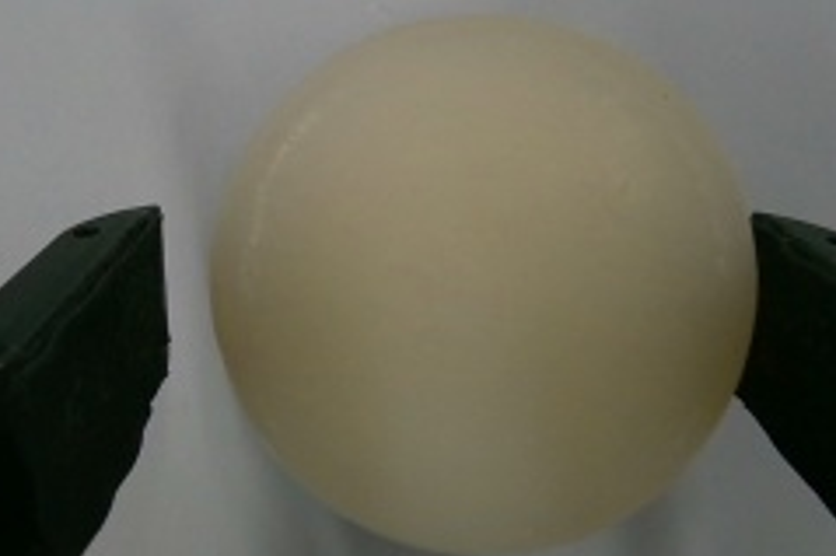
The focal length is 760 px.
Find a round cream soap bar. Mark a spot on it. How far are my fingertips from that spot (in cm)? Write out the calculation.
Where the fingertips would meet: at (433, 236), depth ≈ 11.2 cm
Round cream soap bar: at (484, 253), depth ≈ 8.9 cm
Ahead = object depth - fingertip depth = 8.9 - 11.2 = -2.3 cm
Right of the fingertips ≈ 0.4 cm
Down from the fingertips ≈ 0.1 cm
Total distance = √(ahead² + right² + down²) = √((-2.3)² + 0.4² + 0.1²) = 2.3 cm
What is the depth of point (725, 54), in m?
0.119
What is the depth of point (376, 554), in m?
0.124
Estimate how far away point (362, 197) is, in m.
0.090
